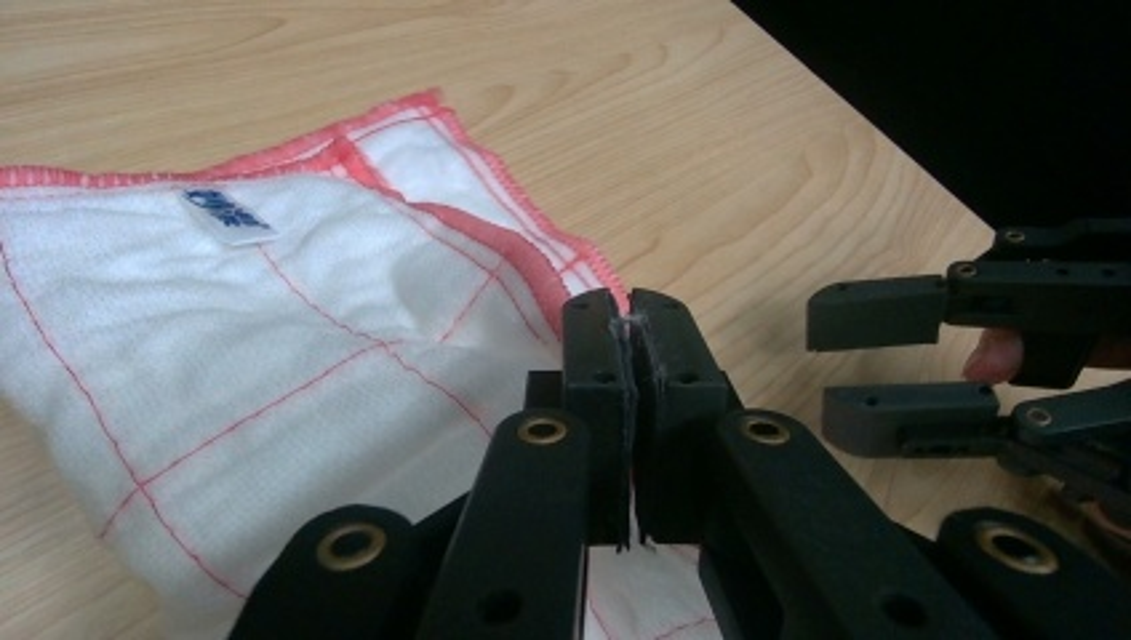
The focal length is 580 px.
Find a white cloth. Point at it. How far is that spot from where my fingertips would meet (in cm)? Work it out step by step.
Where the fingertips would meet: at (615, 358), depth ~ 11.4 cm
White cloth: at (270, 350), depth ~ 13.3 cm
Ahead = object depth - fingertip depth = 13.3 - 11.4 = 1.9 cm
Right of the fingertips ~ -7.8 cm
Down from the fingertips ~ 0.0 cm
Distance = sqrt(ahead**2 + right**2 + down**2) = sqrt(1.9**2 + (-7.8)**2 + 0.0**2) = 8.0 cm
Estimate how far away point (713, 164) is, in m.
0.276
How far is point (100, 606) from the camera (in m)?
0.114
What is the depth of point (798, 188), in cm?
29.2
